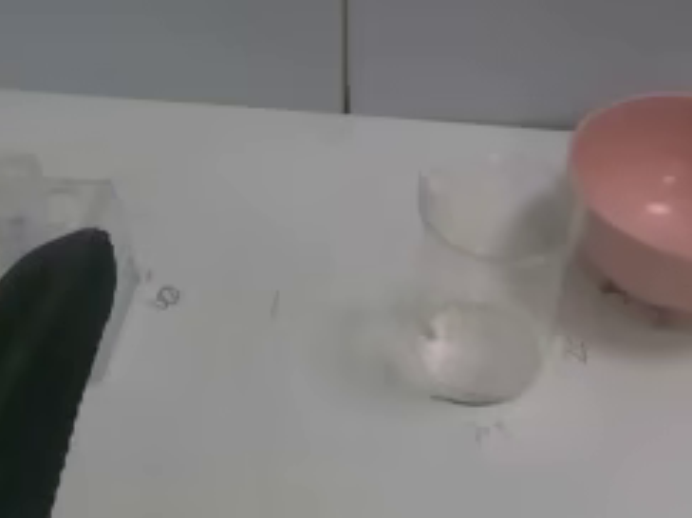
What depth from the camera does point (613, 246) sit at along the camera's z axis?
18.97 inches

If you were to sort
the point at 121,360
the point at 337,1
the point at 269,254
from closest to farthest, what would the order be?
the point at 121,360 → the point at 269,254 → the point at 337,1

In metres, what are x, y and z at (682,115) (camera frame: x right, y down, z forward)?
(0.203, -0.086, 0.555)

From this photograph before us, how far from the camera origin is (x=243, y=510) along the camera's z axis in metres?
0.43

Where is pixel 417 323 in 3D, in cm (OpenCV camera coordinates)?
(4.1, 3.7, 52.0)

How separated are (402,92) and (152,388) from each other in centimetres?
28.1

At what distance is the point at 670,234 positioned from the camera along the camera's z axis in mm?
554

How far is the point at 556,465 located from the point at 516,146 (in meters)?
0.26

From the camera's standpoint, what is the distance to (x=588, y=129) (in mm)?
530

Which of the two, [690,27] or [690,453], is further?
[690,27]

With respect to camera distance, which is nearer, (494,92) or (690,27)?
(690,27)

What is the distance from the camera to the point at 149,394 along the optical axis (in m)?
0.49

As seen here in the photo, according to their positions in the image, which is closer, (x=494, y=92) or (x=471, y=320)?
(x=471, y=320)

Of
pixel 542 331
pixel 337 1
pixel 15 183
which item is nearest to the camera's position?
pixel 15 183

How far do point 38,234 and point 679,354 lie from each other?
0.34 m

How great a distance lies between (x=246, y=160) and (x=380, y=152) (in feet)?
0.30

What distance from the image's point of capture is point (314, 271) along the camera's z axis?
55.1cm

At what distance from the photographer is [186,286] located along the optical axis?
21.37 inches

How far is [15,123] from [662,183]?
0.44m

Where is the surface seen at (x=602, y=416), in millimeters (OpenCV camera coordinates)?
(133, 82, 472)

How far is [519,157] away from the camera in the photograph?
627mm

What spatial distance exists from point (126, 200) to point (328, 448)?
23.2 cm

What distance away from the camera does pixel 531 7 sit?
59.1 cm
